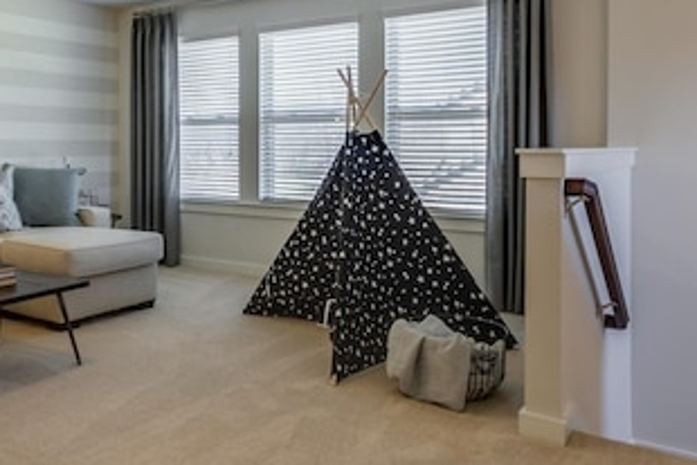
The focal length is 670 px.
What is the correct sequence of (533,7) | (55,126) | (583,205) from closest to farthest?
(583,205) → (533,7) → (55,126)

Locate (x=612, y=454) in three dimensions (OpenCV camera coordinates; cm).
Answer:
(88, 75, 269)

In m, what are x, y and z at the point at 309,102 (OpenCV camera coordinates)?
(-0.32, -1.02, 5.16)

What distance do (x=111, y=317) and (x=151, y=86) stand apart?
2397mm

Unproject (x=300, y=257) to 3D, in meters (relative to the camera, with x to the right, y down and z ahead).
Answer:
(-0.32, 0.14, 4.26)

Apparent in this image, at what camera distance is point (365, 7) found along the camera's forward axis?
4.83 metres

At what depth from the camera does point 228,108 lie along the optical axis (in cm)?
552

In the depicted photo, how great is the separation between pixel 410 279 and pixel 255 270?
85.8 inches

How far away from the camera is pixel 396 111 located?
190 inches

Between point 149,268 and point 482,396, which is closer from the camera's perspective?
point 482,396

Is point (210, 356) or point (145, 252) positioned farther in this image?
point (145, 252)

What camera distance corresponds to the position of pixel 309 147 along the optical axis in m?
5.20

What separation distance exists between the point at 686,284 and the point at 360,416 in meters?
2.23

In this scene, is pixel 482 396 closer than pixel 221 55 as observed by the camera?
Yes

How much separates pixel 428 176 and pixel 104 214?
7.91 feet

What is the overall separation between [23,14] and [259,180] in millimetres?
2400

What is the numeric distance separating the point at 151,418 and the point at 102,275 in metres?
1.51

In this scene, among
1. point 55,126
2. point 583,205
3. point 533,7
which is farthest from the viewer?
point 55,126

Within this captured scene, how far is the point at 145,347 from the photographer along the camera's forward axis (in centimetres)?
357

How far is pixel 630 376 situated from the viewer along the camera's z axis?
4.29 metres

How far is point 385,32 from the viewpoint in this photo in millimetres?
4777

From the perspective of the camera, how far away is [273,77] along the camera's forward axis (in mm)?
5283

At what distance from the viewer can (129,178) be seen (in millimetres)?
5931
